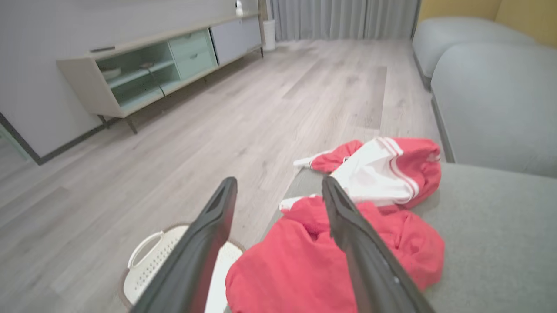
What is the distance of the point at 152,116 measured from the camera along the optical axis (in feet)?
5.375

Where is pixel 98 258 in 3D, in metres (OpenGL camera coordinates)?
(-0.642, -0.329, -0.727)

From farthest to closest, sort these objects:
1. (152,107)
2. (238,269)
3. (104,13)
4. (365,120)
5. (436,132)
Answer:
(152,107) → (104,13) → (365,120) → (436,132) → (238,269)

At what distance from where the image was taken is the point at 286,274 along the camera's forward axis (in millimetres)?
243

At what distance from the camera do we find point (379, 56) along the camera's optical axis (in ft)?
7.362

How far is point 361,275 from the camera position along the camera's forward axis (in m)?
0.064

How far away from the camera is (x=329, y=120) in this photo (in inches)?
51.30

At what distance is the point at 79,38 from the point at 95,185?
1.001 m

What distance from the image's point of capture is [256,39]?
97.83 inches

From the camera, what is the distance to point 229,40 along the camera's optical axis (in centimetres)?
204.6

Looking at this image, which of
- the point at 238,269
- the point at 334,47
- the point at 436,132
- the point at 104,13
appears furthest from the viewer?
the point at 334,47

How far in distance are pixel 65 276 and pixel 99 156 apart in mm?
819

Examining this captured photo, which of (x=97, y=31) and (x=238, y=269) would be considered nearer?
(x=238, y=269)

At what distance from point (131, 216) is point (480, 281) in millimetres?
1054

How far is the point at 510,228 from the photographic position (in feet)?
0.889

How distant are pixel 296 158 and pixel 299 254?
2.657 ft

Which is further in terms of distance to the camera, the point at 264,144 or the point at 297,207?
the point at 264,144

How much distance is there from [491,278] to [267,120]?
127.6 centimetres

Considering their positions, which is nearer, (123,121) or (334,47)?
(123,121)

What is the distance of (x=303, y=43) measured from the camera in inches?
124.28

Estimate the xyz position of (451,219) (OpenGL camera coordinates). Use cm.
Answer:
(24.6, -7.7, -29.5)

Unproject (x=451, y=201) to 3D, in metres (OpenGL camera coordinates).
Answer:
(0.267, -0.055, -0.321)

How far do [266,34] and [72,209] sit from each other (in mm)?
2788
